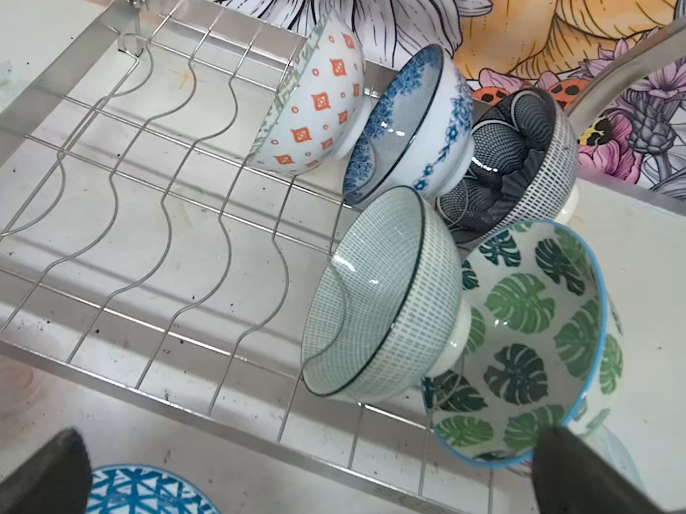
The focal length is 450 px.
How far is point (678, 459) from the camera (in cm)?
31.3
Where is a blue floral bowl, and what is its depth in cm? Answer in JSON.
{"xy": [416, 138], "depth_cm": 26.4}
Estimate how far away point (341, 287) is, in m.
0.29
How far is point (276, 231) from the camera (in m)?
0.34
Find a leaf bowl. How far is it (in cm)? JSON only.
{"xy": [534, 377], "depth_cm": 26.0}
